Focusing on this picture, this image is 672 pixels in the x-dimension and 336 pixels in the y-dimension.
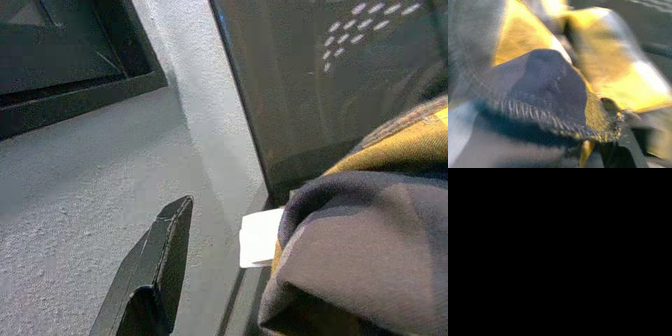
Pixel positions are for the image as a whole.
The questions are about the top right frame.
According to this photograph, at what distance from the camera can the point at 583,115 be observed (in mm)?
70

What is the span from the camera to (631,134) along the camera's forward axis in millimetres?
72

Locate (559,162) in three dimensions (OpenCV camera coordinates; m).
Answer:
(0.000, 0.037, 0.065)

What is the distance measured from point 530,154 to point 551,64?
0.043 m

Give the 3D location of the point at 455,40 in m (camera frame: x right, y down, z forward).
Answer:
(-0.054, -0.022, 0.073)

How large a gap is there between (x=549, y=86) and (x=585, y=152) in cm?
3.9

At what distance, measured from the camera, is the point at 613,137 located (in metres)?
0.069

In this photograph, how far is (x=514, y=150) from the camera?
0.060 metres

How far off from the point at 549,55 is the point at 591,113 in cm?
3.8

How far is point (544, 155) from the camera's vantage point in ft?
0.205

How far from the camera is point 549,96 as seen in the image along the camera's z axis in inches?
2.56

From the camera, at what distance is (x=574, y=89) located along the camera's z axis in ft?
0.246

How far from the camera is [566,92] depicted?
7.1 centimetres

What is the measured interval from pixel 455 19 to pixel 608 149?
10.1cm
